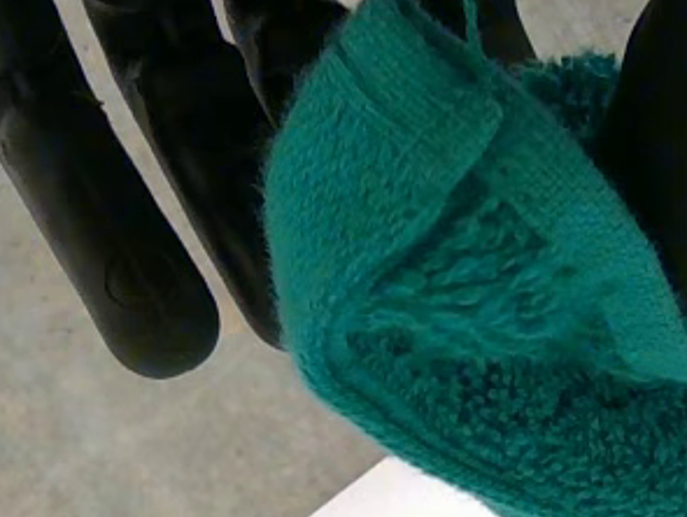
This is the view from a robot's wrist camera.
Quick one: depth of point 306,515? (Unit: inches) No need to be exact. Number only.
25
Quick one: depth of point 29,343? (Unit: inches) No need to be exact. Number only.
24
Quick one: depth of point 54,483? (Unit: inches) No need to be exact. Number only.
24
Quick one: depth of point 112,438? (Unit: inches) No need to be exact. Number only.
24
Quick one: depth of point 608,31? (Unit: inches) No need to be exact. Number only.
25
